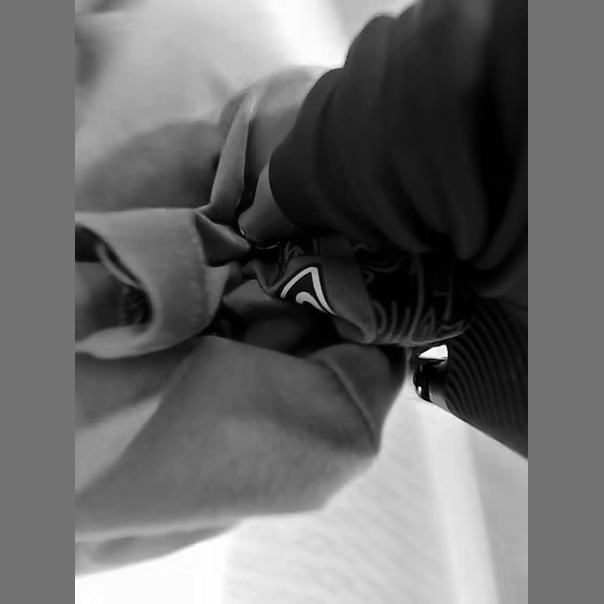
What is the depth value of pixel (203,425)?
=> about 69 millimeters
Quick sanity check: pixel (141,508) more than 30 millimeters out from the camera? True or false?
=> true
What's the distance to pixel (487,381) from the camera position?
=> about 71 millimeters
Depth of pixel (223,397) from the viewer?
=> about 72 millimeters
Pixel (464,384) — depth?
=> about 79 millimeters
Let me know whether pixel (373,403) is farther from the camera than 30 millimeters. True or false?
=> true
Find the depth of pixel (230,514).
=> about 68 millimeters
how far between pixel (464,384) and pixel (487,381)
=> about 9 millimeters
